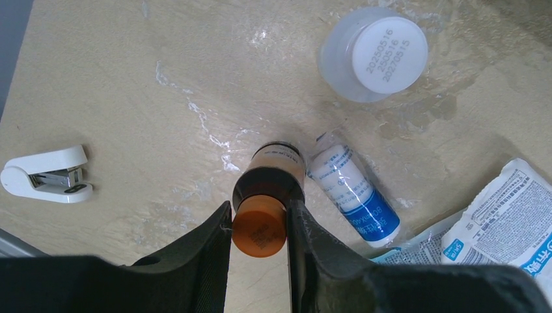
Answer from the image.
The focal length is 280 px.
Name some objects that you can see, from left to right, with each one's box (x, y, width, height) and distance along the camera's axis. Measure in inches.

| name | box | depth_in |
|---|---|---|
| white stapler | [0, 145, 92, 58] | 9.1 |
| blue and white tube | [309, 145, 91, 103] | 7.7 |
| white capped plastic bottle | [318, 7, 110, 96] | 4.2 |
| white and blue packet | [441, 158, 111, 146] | 7.8 |

